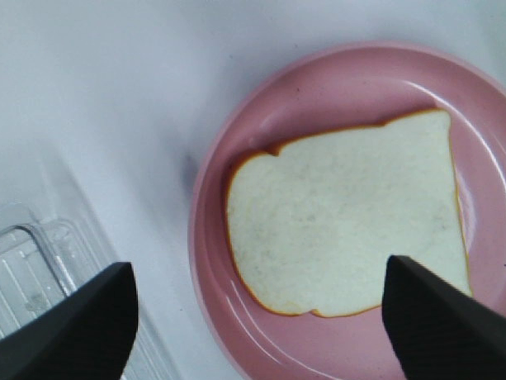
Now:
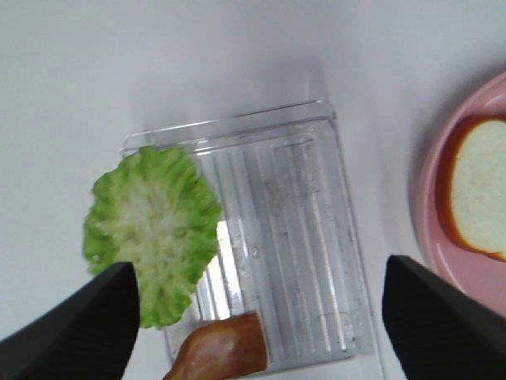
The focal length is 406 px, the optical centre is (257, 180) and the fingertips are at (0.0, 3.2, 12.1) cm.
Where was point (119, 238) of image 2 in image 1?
out of view
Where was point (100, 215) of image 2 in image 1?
out of view
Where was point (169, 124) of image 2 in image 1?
out of view
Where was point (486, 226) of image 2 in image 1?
[287, 284]
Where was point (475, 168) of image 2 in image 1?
[252, 219]
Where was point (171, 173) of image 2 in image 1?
out of view
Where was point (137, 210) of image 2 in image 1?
out of view
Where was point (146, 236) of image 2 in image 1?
out of view
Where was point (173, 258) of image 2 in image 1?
out of view
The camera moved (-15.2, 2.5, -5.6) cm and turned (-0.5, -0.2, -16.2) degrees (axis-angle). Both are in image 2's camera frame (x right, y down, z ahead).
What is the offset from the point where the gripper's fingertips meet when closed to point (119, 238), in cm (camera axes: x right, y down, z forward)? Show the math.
Same point in image 1: out of view, so can't triangulate
Estimated depth ≈ 22.0 cm
Right of the camera = (x - centre x) · depth / focal length = (119 - 257) · 22.0 / 406 = -7.5 cm
Down from the camera = (y - centre y) · depth / focal length = (238 - 180) · 22.0 / 406 = 3.1 cm
From the fingertips = (right, down, depth) - fingertips = (-7.5, 3.1, 22.0) - (0.0, 3.2, 12.1) = (-7.5, -0.1, 9.9) cm
Is that point where the fingertips would close? no
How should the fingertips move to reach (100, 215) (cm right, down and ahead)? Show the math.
Same point in image 1: out of view, so can't triangulate
Estimated depth ≈ 20.9 cm
Right of the camera = (x - centre x) · depth / focal length = (100 - 257) · 20.9 / 406 = -8.1 cm
Down from the camera = (y - centre y) · depth / focal length = (215 - 180) · 20.9 / 406 = 1.8 cm
From the fingertips = (right, down, depth) - fingertips = (-8.1, 1.8, 20.9) - (0.0, 3.2, 12.1) = (-8.1, -1.4, 8.8) cm
Is that point where the fingertips would close? no
